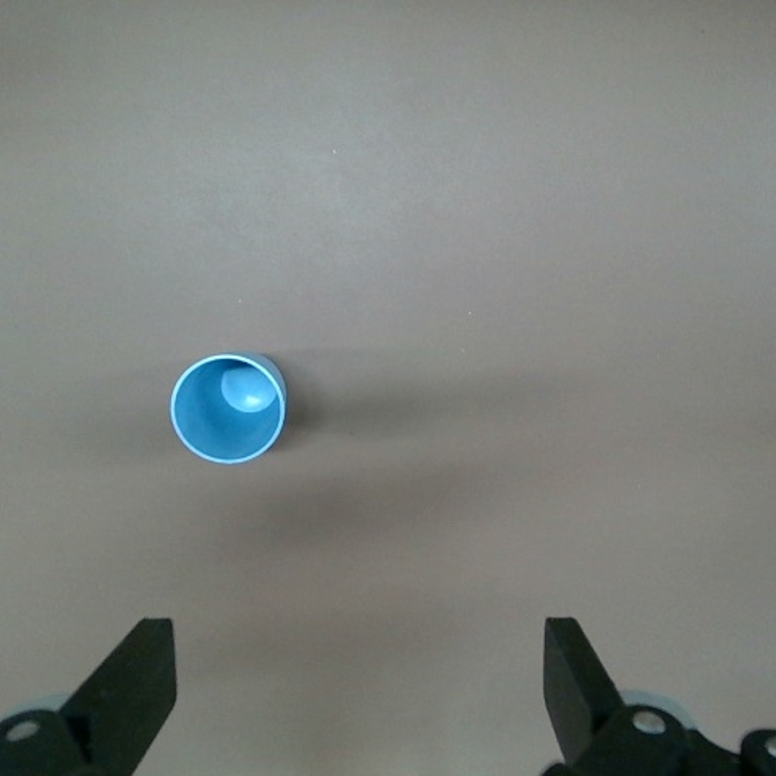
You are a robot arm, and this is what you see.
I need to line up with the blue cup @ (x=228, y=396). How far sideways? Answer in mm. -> Left: 136 mm
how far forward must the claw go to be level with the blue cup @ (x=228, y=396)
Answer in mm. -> 368 mm
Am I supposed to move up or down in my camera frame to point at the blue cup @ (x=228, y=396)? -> Up
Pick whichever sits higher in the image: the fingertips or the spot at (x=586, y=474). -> The spot at (x=586, y=474)
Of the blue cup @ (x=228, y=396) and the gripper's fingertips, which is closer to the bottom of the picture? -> The gripper's fingertips
